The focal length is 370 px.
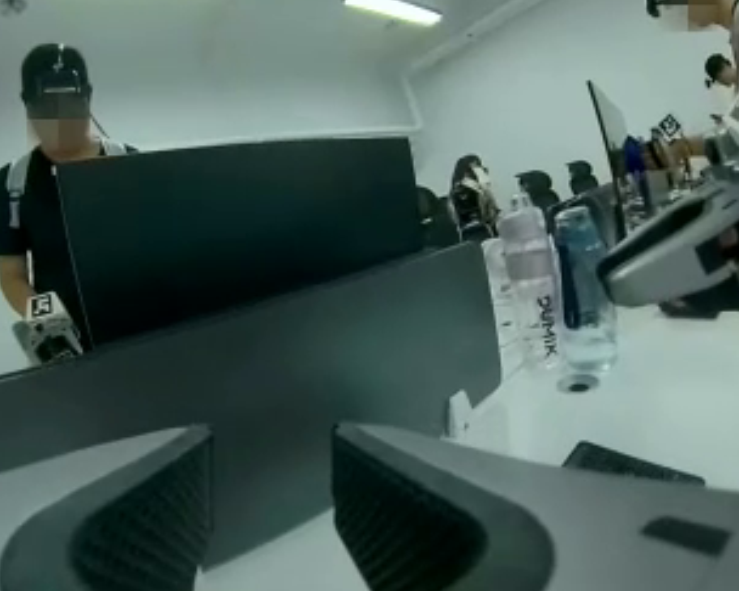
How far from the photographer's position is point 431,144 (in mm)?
4536

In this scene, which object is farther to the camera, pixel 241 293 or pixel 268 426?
pixel 241 293

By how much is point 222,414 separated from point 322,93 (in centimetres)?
424.9

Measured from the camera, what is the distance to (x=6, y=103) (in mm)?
1762

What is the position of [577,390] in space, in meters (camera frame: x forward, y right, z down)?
(0.567, 0.327, 0.150)

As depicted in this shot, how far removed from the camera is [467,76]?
3.911 meters

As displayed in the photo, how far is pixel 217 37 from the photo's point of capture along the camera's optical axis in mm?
2860

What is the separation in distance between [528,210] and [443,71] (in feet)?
14.404

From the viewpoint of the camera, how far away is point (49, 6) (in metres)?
1.500

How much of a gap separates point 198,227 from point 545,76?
4142mm

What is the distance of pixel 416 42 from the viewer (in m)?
4.128

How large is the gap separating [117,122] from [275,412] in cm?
334.0

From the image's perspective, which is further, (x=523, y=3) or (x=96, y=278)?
(x=523, y=3)

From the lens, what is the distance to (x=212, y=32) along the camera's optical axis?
275.1 cm

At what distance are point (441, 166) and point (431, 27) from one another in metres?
1.745

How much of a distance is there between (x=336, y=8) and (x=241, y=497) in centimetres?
418.5

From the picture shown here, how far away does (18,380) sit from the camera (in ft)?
0.622

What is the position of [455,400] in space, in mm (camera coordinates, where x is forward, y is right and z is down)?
(514, 120, 143)

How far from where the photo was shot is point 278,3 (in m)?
2.733

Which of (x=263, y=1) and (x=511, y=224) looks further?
(x=263, y=1)

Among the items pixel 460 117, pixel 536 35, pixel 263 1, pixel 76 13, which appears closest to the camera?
pixel 76 13

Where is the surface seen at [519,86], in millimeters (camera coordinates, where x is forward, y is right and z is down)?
(3563, 1700, -2132)

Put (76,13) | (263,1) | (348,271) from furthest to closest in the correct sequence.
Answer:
(263,1), (76,13), (348,271)
